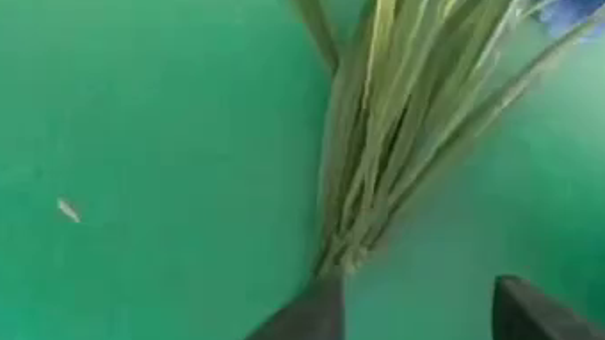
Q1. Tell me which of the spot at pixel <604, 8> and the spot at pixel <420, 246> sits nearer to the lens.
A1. the spot at pixel <604, 8>

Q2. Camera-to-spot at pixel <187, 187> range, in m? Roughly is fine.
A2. 0.18 m

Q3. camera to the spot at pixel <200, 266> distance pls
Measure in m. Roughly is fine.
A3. 0.19 m

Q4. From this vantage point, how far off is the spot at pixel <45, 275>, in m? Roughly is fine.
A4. 0.19 m

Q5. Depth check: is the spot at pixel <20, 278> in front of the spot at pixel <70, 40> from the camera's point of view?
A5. nope

